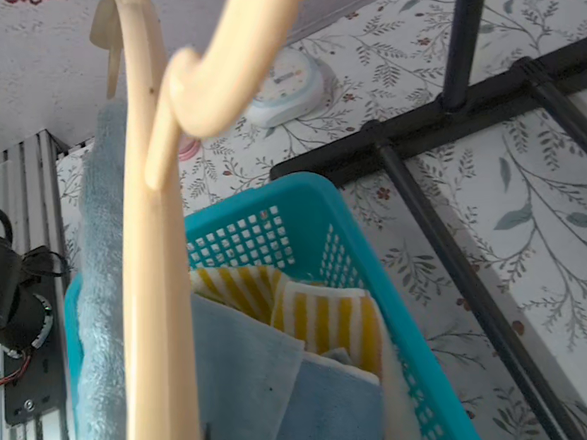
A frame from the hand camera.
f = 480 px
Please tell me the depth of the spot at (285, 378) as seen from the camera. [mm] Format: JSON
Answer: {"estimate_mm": 323}
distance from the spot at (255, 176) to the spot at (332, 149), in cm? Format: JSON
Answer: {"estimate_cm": 10.0}
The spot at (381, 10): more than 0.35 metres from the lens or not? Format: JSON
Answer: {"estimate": true}
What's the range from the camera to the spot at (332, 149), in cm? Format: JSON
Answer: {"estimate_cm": 53.1}
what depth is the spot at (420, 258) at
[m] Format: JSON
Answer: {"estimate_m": 0.505}
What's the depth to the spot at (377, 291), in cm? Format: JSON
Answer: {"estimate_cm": 37.9}
